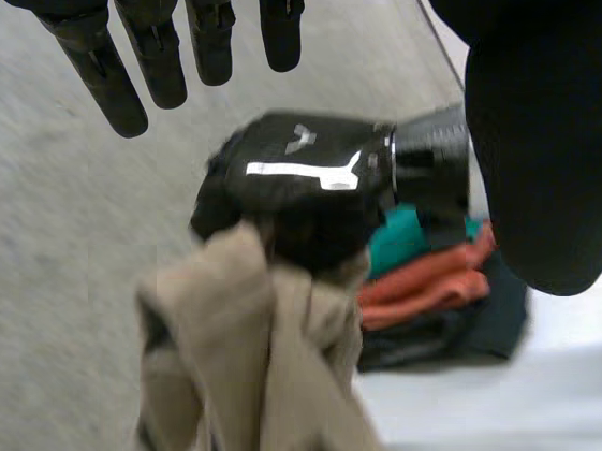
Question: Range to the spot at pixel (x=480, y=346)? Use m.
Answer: 0.505 m.

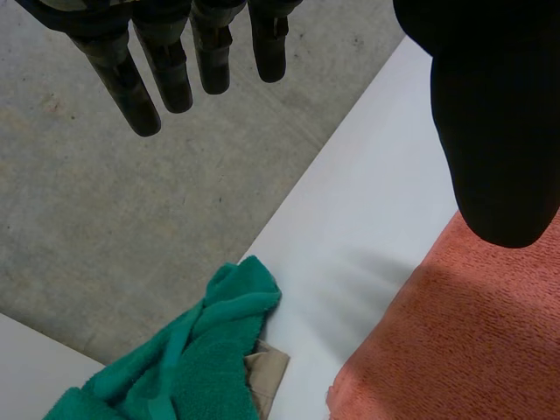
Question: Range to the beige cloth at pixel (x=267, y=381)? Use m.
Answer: 0.312 m.

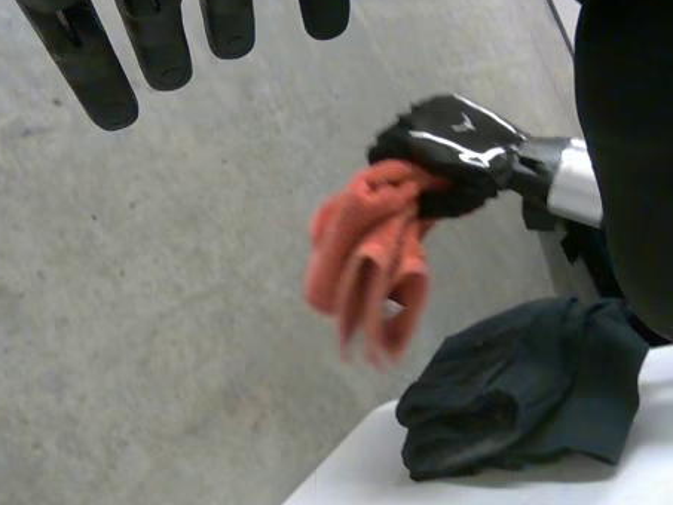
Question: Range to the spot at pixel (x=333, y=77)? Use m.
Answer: 1.171 m.

